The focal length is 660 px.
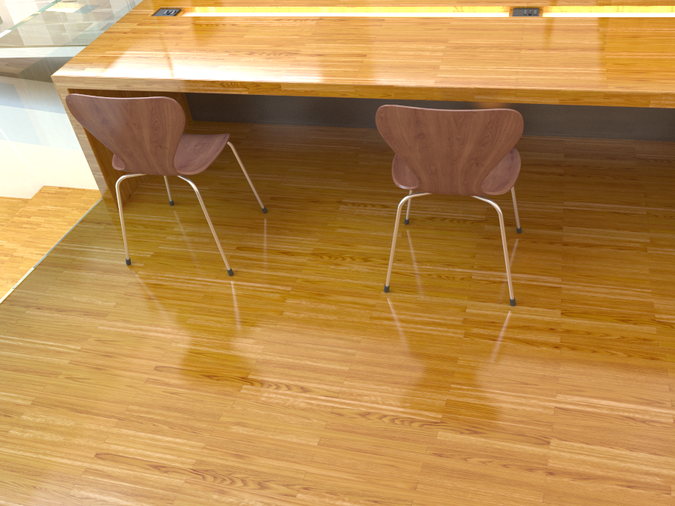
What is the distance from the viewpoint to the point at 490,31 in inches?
87.6

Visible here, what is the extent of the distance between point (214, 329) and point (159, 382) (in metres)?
0.24

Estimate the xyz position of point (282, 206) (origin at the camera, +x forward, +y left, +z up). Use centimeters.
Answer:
(263, 22, 18)

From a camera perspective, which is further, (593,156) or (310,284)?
(593,156)

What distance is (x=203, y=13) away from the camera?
8.83ft

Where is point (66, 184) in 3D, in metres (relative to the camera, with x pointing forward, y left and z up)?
(2.59, 1.05, 0.26)

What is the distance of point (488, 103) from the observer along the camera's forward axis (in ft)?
9.06

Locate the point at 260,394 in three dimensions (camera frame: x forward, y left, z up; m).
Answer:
(1.95, 0.22, -0.41)

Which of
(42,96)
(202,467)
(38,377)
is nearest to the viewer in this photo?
(202,467)

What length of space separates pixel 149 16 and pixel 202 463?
1798mm

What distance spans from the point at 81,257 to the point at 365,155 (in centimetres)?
121

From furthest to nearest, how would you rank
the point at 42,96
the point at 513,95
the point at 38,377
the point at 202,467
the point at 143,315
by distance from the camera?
the point at 42,96
the point at 143,315
the point at 38,377
the point at 513,95
the point at 202,467

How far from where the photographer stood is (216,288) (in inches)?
91.1

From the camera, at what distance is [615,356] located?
6.24 ft

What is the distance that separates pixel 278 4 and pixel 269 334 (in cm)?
134

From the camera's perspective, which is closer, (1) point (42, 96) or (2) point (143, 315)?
(2) point (143, 315)

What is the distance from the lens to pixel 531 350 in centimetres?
195

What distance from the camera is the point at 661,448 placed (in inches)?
65.9

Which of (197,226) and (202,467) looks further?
(197,226)

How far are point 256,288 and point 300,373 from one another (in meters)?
0.42

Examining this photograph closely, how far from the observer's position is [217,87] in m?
2.19

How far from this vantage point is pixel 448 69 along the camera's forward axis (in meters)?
2.05

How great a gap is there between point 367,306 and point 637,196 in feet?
3.65
